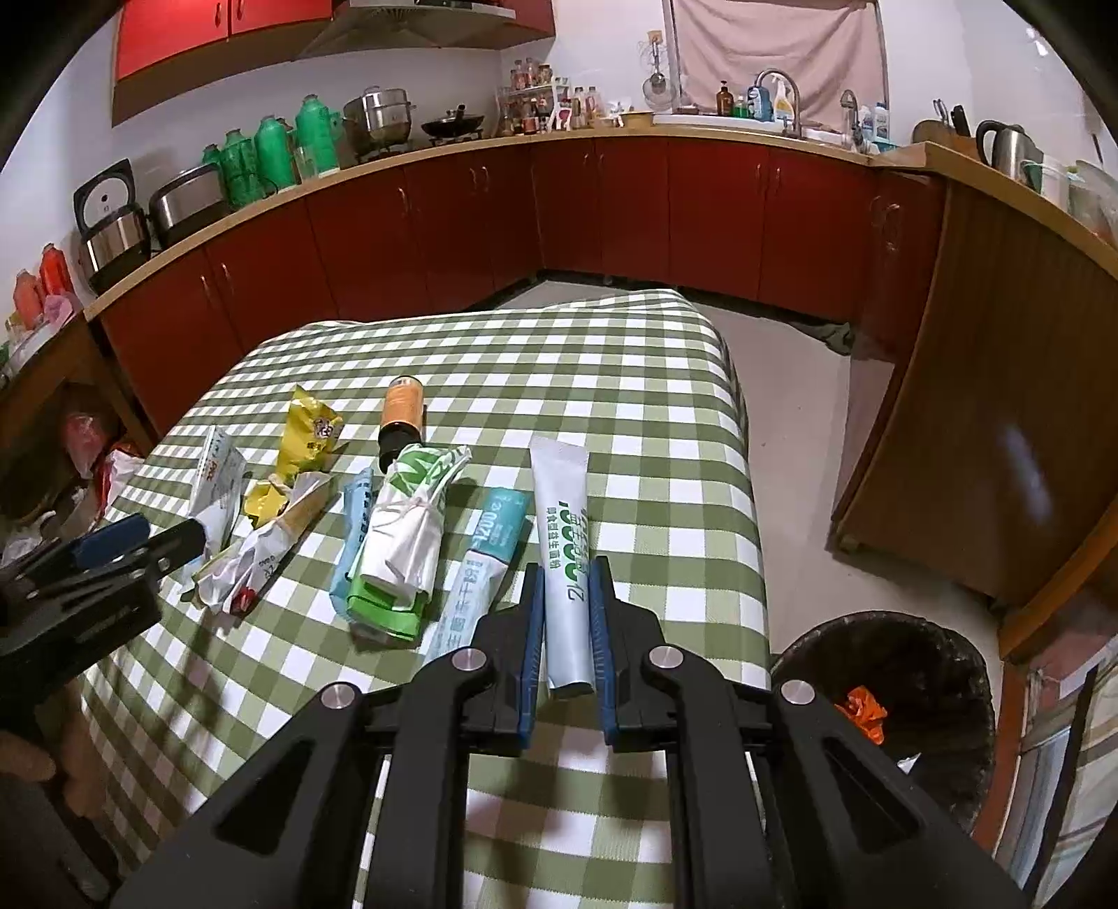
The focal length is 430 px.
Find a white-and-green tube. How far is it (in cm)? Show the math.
Location: (564, 560)
Endpoints: (543, 567), (589, 564)
Size in the image = sqrt((589 - 543)^2 + (567 - 564)^2) = 46 px
Physical size ≈ 1.3 cm
Depth = focal length * physical size / size in the image = 430 * 1.3 / 46 = 12.2 cm
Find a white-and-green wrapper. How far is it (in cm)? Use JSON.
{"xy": [413, 532], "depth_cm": 15.0}
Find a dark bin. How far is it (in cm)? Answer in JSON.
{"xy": [902, 693], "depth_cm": 22.1}
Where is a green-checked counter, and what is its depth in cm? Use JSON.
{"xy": [629, 434], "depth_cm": 21.8}
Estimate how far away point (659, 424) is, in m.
0.22
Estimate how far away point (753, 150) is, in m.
1.11
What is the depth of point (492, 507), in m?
0.17
